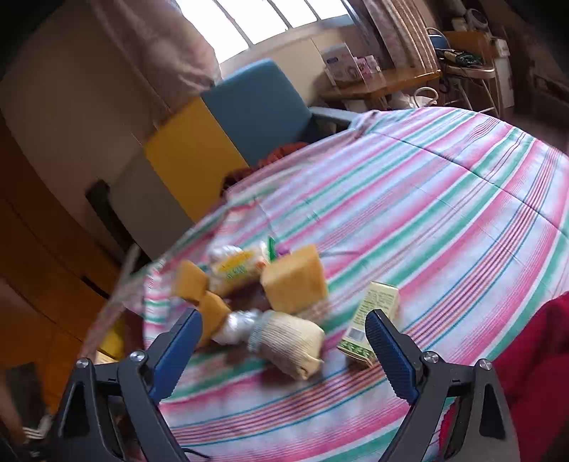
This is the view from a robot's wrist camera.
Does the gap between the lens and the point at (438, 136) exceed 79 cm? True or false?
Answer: false
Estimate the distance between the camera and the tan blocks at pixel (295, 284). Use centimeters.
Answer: 22 cm
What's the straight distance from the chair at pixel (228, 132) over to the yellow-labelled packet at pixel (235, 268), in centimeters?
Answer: 80 cm
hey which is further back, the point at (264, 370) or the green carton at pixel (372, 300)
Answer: the point at (264, 370)
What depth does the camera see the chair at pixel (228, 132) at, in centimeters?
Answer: 84 cm
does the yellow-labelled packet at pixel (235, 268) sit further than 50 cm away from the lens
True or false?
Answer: false
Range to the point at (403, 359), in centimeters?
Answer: 7 cm
